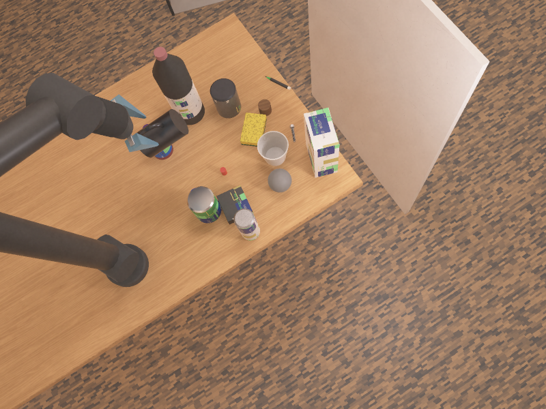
Depth estimate for the cup located at (273,147), please.

1.50 meters.

Which lies at a shorter distance from the camera: the spot at (4,115) or the spot at (130,268)?

The spot at (130,268).

Please report the distance between the lens and the ball located at (279,180).

1.40 meters.

Guess how far the can located at (246,224) is from the lens.

1.30 meters.

